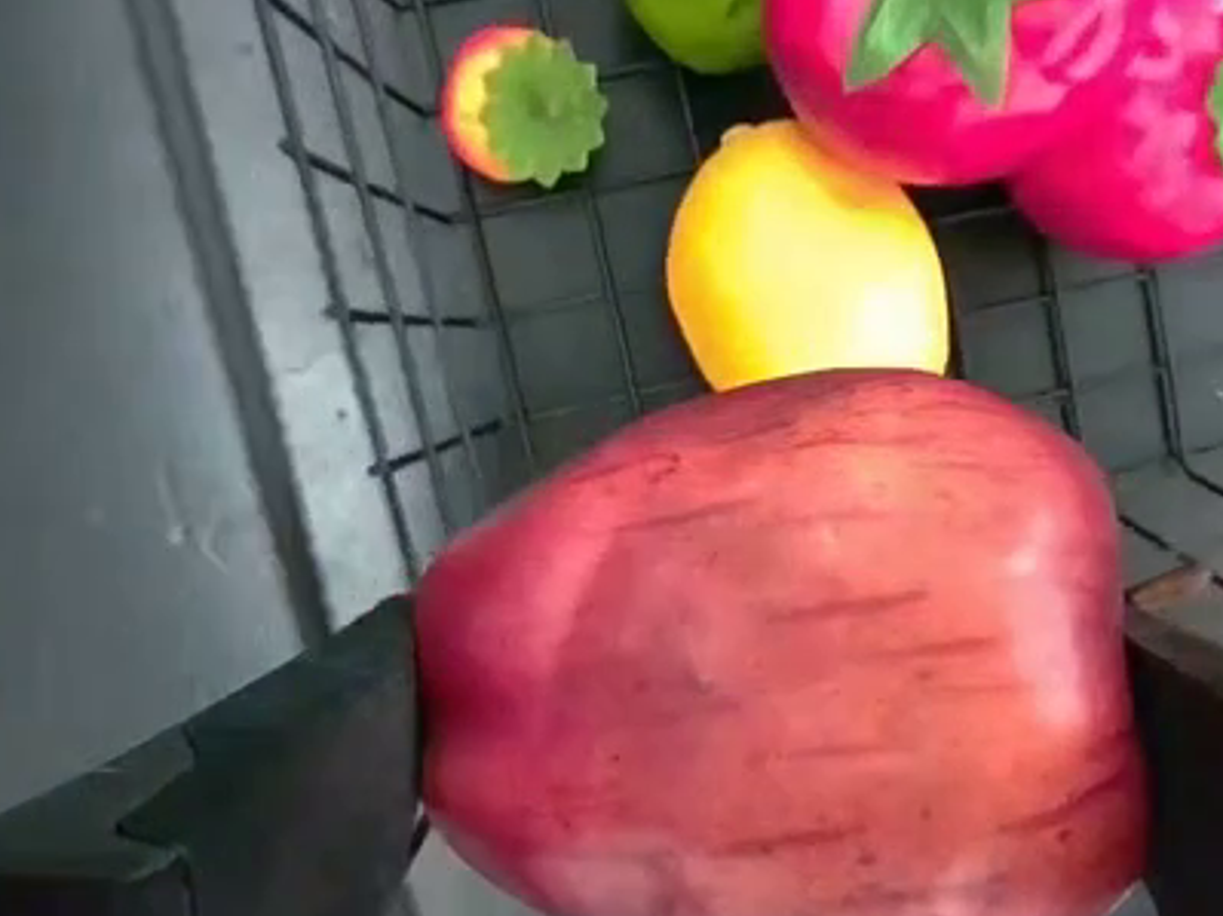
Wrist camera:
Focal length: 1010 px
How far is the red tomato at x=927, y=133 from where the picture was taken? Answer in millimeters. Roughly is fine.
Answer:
168 millimeters
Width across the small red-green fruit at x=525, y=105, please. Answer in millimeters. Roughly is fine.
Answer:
35 millimeters
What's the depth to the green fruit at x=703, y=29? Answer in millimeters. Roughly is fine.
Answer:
211 millimeters
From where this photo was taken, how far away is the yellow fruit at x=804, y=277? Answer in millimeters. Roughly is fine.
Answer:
203 millimeters
